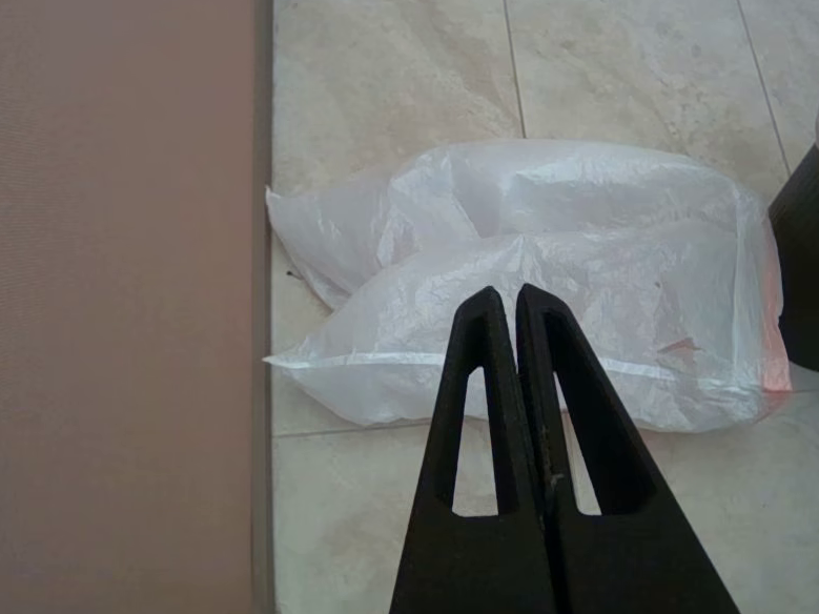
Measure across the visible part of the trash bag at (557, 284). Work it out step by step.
Real size ≈ 45.7 cm
Opposite edges: (305, 279), (779, 289)
Size in the image = sqrt((779 - 305)^2 + (289 - 279)^2) = 474 px
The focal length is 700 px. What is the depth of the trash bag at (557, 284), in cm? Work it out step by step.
Depth = focal length * real size / size in the image = 700 * 45.7 / 474 = 67.5 cm
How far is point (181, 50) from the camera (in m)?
0.617
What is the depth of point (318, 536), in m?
0.661
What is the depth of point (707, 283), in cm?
62.0
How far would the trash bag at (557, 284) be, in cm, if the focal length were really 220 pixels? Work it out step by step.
Depth = focal length * real size / size in the image = 220 * 45.7 / 474 = 21.2 cm
